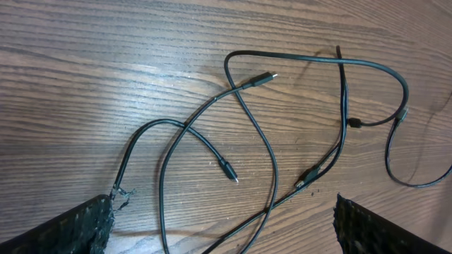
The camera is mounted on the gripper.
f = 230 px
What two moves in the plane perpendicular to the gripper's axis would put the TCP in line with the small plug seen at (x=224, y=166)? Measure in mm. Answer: 1 millimeter to the left, 80 millimeters down
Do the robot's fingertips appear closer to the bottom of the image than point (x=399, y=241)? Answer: no
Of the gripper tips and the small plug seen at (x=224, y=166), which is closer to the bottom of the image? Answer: the gripper tips
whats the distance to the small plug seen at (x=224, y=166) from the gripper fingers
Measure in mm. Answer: 163 millimeters
